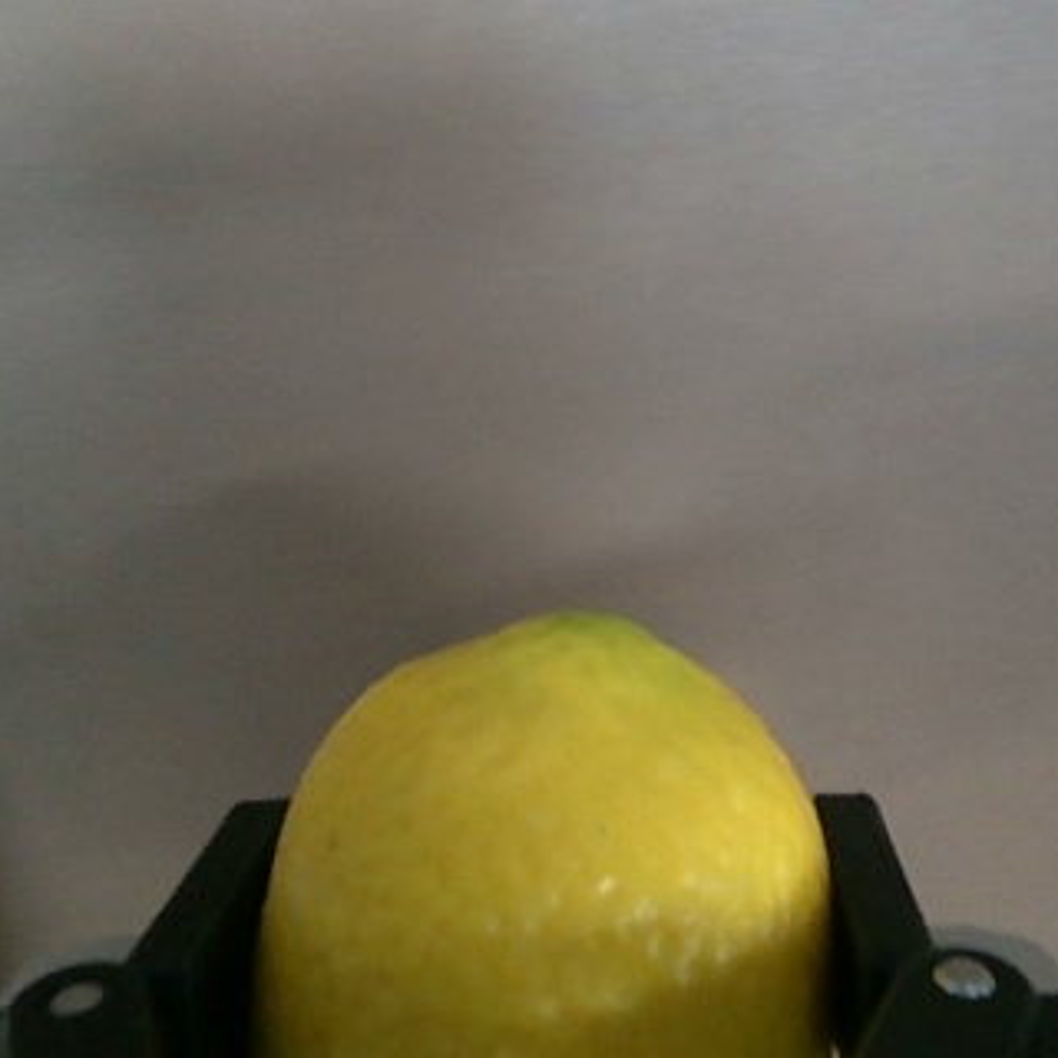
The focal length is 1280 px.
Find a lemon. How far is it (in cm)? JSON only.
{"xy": [547, 914], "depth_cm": 11.3}
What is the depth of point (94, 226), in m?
0.23
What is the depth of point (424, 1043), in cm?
11.1
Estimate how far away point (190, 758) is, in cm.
25.6
